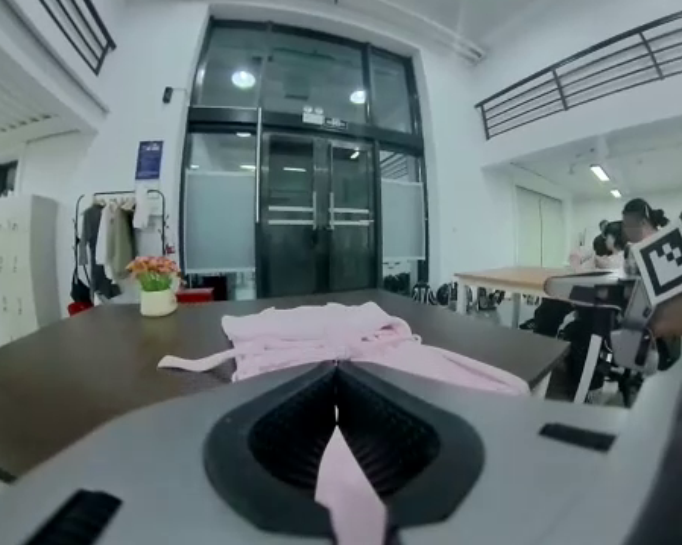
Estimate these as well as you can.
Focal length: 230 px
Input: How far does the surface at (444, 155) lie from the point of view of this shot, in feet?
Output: Approximately 10.4 feet
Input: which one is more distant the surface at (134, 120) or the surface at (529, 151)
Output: The surface at (529, 151)
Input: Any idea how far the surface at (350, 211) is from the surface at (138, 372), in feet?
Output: Approximately 9.7 feet
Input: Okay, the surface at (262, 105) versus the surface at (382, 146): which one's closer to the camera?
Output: The surface at (262, 105)
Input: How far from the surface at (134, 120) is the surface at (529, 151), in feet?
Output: Approximately 17.6 feet
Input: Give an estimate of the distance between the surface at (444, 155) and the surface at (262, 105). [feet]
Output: Approximately 9.3 feet
